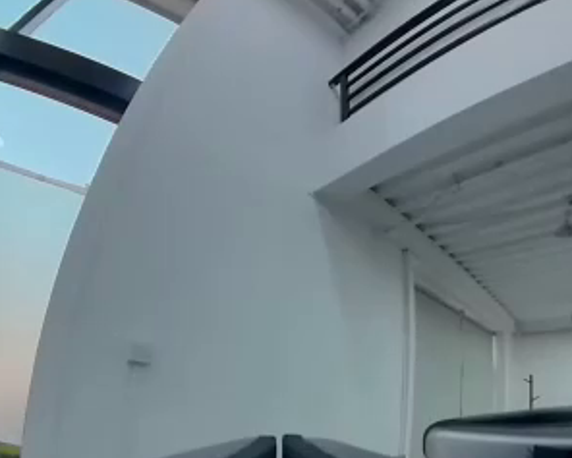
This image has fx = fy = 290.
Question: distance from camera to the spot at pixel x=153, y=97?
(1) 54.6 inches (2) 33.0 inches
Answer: 1

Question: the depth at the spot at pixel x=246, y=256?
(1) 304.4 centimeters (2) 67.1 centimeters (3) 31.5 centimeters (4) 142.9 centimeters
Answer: 4

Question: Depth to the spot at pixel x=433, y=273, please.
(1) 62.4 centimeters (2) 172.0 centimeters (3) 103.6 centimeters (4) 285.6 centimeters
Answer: 4

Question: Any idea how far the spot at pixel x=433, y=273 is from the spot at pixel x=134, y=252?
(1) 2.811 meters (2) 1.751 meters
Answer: 1

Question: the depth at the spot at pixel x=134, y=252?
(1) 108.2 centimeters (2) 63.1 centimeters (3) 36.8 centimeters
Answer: 1

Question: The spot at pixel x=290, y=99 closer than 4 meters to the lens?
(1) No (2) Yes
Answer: 2

